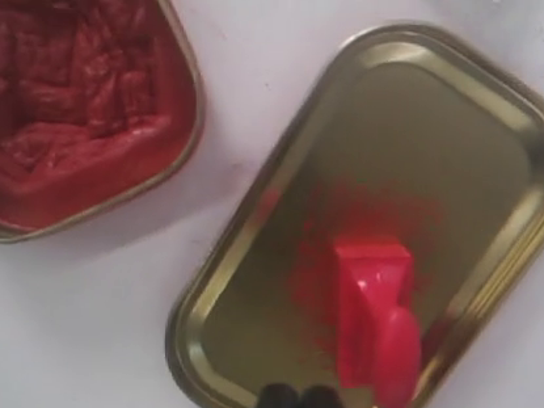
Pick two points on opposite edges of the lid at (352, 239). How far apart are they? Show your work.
Actual size ≈ 8.7 cm
Opposite edges: (259, 174), (481, 328)
Size in the image = √((481 - 259)² + (328 - 174)²) = 270 px
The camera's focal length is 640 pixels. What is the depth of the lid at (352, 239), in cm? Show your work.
Distance = focal length · actual size / size in the image = 640 · 8.7 / 270 = 20.6 cm
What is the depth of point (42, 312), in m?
0.206
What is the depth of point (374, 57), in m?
0.192
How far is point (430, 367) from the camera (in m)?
0.213
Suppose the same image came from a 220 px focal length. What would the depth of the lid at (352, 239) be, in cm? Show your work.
Distance = focal length · actual size / size in the image = 220 · 8.7 / 270 = 7.1 cm
